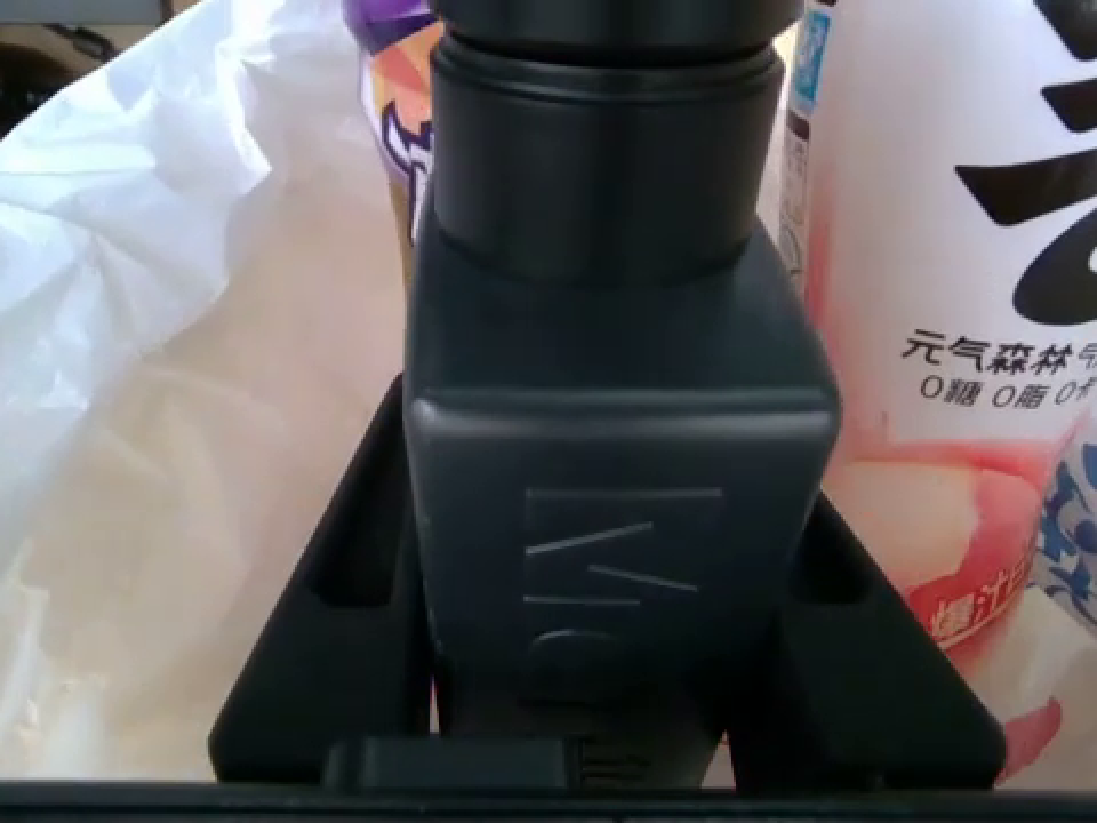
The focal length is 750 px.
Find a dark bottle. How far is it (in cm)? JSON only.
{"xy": [620, 389], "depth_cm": 5.7}
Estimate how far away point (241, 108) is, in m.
0.152
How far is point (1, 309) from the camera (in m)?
0.115
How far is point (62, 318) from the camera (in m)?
0.122
